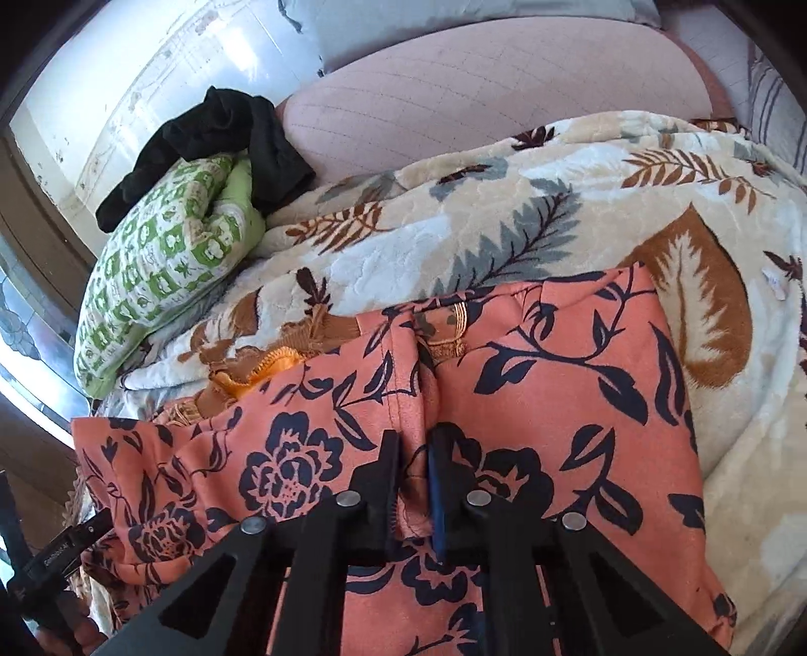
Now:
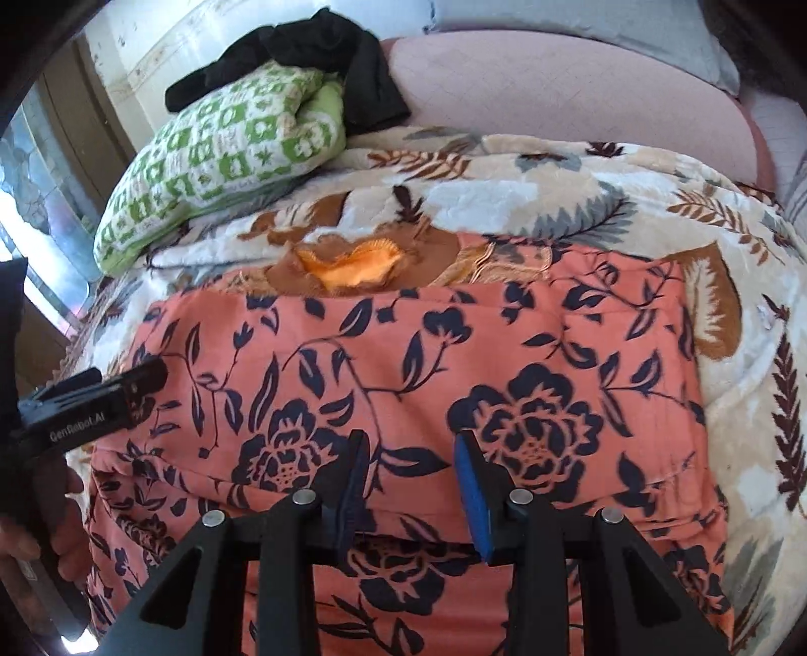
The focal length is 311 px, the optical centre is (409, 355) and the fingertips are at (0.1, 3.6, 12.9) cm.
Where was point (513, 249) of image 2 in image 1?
[422, 317]
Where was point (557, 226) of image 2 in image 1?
[480, 262]
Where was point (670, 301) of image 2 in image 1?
[636, 333]
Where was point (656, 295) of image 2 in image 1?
[613, 332]
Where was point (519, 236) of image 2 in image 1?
[427, 298]
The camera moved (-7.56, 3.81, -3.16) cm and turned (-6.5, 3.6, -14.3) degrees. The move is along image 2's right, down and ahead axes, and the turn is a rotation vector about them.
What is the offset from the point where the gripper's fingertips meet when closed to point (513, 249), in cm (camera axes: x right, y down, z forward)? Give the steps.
Match in image 1: (422, 317)
Lens distortion: too large to triangulate
Estimated depth ≈ 21.6 cm
Right of the camera ≈ 7.9 cm
Down from the camera ≈ -8.1 cm
From the fingertips = (right, down, depth) - fingertips = (7.9, -8.1, 21.6) - (0.1, 3.6, 12.9) = (7.8, -11.7, 8.7) cm
Between the fingers? no
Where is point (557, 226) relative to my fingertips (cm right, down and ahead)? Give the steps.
Match in image 1: (480, 262)
Lens distortion: too large to triangulate
Estimated depth ≈ 23.2 cm
Right of the camera ≈ 12.9 cm
Down from the camera ≈ -11.3 cm
From the fingertips = (right, down, depth) - fingertips = (12.9, -11.3, 23.2) - (0.1, 3.6, 12.9) = (12.8, -14.9, 10.3) cm
Between the fingers? no
